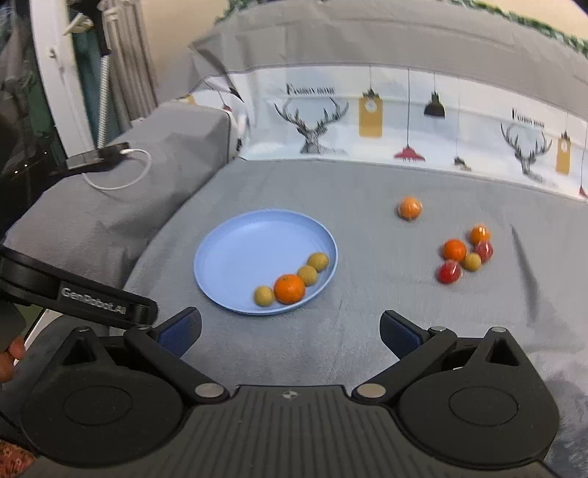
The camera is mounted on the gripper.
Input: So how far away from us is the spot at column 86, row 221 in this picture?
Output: Close to 292 millimeters.
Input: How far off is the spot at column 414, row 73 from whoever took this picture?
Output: It's about 530 millimeters away.
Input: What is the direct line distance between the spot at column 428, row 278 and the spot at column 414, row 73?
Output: roughly 519 millimeters
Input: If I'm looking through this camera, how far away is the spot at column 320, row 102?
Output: Maybe 640 millimeters.
